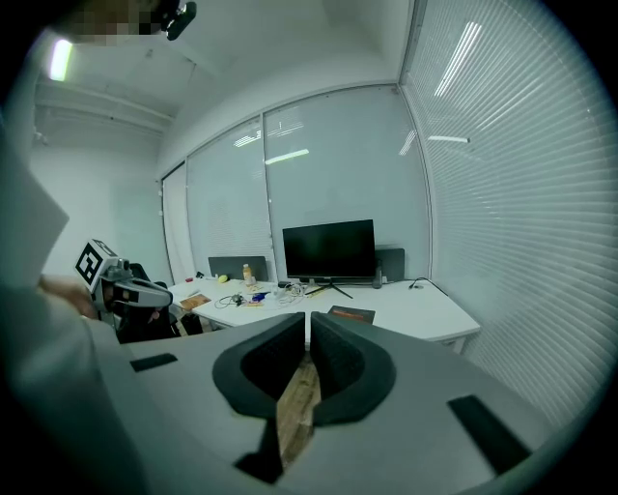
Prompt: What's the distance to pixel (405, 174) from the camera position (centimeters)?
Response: 86.1 centimeters

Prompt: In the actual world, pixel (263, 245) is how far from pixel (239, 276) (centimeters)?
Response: 42.3 centimeters

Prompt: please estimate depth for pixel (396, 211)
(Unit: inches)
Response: 36.1 inches

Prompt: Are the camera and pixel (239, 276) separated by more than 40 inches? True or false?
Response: true

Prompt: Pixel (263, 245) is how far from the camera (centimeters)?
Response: 123.3 centimeters

